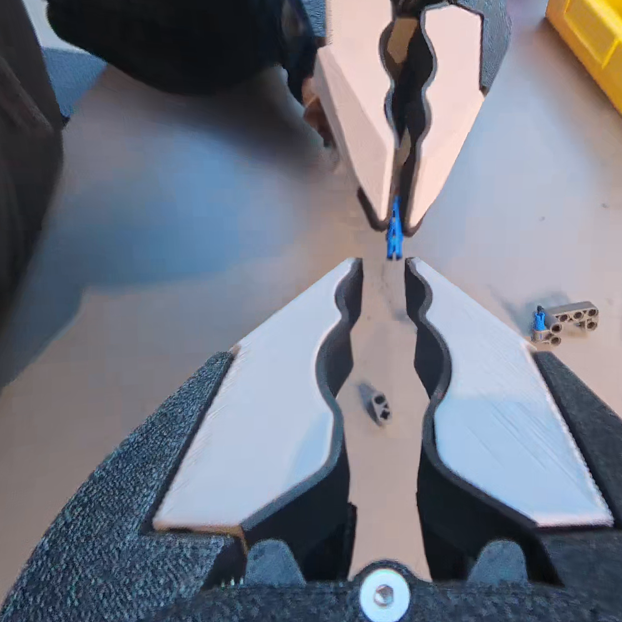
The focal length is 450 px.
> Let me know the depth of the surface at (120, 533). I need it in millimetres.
About 68 mm from the camera.
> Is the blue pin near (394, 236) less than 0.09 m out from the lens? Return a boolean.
false
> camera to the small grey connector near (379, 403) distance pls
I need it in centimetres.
Roughly 21.3 cm.
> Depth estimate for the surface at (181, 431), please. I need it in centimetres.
Somewhere near 8.2 cm.
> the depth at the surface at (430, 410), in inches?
Its depth is about 3.1 in.
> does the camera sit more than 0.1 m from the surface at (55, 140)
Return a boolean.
true
